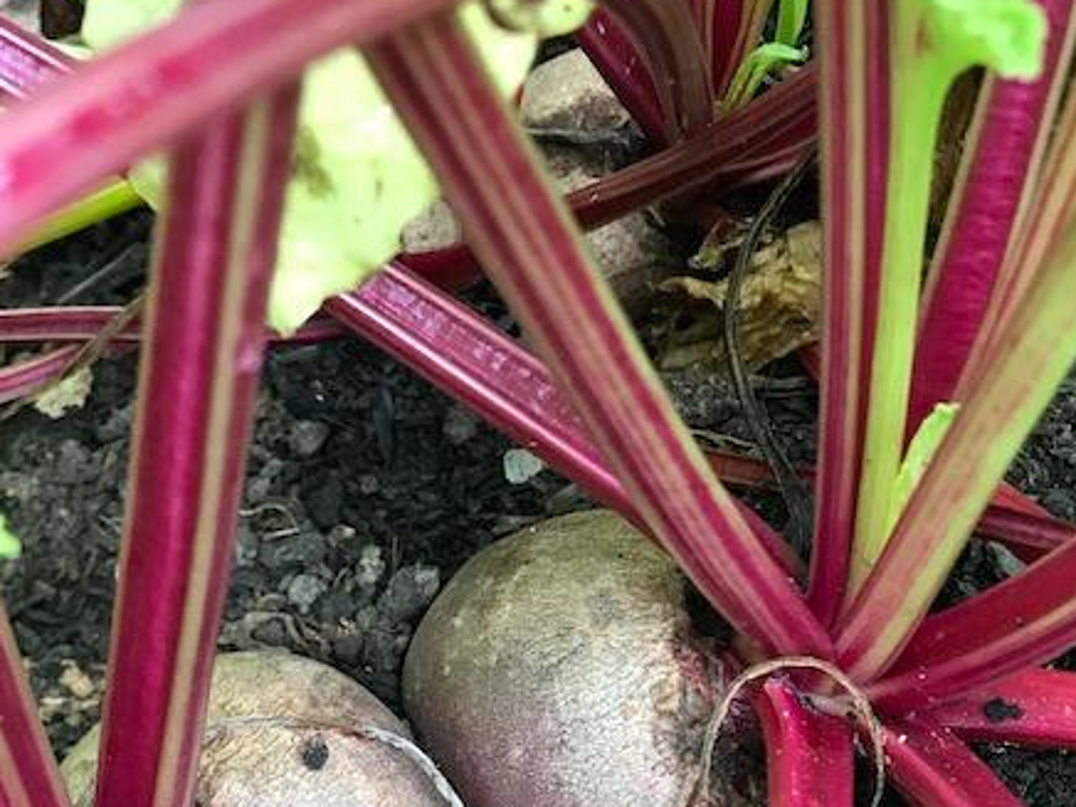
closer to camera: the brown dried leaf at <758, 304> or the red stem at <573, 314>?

The red stem is the nearer one.

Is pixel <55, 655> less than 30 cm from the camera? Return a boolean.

False

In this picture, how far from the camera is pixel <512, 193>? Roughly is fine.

Roughly 25 cm from the viewpoint.

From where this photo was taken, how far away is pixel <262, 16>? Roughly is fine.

Pixel <262, 16> sits about 20 cm away.

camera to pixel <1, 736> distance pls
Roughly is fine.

Depth: 29 cm.

